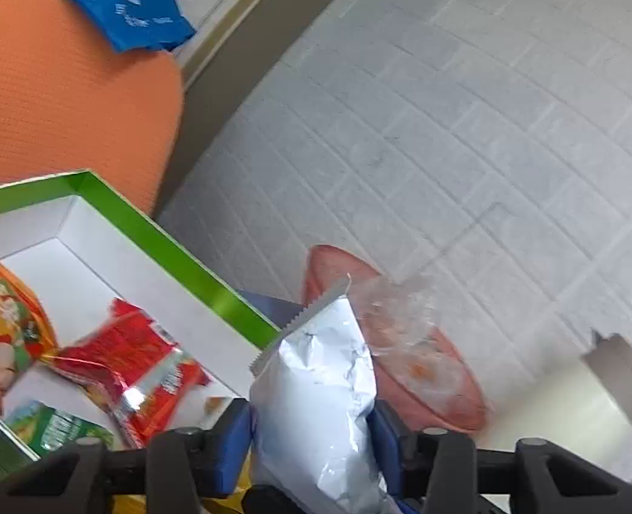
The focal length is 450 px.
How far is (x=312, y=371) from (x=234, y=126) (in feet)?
3.073

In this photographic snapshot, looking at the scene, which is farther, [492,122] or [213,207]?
[213,207]

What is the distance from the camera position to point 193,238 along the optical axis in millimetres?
973

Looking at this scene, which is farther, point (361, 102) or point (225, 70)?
point (225, 70)

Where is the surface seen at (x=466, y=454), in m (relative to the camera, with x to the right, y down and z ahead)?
(0.032, 0.041, 0.084)

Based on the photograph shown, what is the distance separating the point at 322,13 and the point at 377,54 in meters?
0.233

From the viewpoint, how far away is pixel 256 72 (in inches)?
37.49

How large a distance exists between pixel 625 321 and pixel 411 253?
317 mm

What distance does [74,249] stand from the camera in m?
0.324

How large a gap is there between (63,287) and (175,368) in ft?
0.360

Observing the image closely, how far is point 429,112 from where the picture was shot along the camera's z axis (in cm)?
68.6

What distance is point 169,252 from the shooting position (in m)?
0.318

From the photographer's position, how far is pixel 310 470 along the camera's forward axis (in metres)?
0.113

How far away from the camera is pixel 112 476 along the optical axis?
3.20 inches

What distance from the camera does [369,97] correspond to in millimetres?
768

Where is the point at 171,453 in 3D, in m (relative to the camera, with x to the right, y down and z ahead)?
(-0.030, 0.040, 0.083)

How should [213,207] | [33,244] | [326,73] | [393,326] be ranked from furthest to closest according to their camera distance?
1. [213,207]
2. [326,73]
3. [393,326]
4. [33,244]

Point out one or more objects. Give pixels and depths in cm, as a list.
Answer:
- silver packet [319,412]: 11.9 cm
